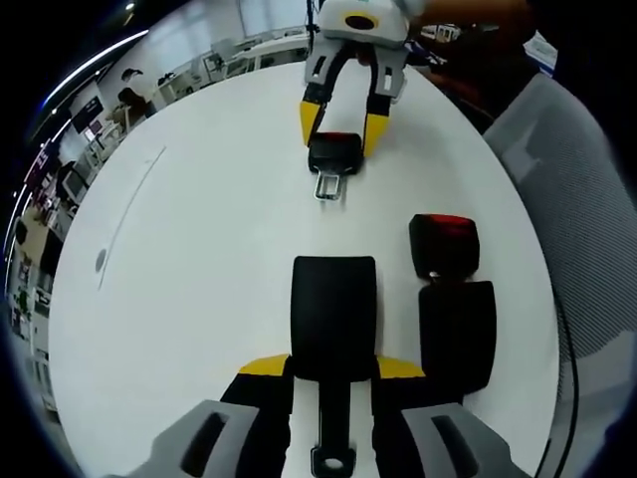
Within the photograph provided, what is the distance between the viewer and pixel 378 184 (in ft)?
0.619

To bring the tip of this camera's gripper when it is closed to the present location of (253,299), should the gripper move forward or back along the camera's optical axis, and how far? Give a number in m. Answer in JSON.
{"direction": "forward", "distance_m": 0.035}

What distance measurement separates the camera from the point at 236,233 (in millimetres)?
175

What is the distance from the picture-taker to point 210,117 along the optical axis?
0.293 metres

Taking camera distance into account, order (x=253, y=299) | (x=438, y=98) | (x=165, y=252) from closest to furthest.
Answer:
(x=253, y=299) → (x=165, y=252) → (x=438, y=98)

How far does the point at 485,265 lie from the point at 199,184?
0.312 meters

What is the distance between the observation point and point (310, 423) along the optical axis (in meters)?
0.112

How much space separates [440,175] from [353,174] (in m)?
0.096

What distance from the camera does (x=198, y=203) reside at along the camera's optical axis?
0.641ft

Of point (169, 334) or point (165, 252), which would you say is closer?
point (169, 334)

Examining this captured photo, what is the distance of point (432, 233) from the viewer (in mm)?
131

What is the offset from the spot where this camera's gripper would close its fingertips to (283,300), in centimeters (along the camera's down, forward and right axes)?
(-2.6, 3.4, -3.5)

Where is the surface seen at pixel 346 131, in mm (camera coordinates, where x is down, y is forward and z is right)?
(-151, 228, 24)

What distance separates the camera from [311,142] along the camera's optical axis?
0.626ft

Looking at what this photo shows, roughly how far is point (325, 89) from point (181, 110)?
1.564ft

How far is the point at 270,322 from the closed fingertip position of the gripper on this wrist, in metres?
0.053

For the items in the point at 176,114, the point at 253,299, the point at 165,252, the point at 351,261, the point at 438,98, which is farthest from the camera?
the point at 176,114

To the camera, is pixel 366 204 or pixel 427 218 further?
pixel 366 204

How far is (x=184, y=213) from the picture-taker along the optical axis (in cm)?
19.1

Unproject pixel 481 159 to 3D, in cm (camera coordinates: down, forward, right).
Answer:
(-12.8, 20.7, 20.7)

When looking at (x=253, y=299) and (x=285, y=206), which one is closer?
(x=253, y=299)

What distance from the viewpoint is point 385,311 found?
0.466 ft

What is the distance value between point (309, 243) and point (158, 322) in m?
0.162

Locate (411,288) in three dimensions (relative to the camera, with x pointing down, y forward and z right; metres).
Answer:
(0.025, 0.148, 0.063)

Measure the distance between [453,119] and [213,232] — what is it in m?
0.383

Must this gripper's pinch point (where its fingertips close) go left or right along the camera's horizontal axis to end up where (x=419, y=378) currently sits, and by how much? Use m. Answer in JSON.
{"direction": "right", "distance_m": 0.037}

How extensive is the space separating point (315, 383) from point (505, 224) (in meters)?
0.236
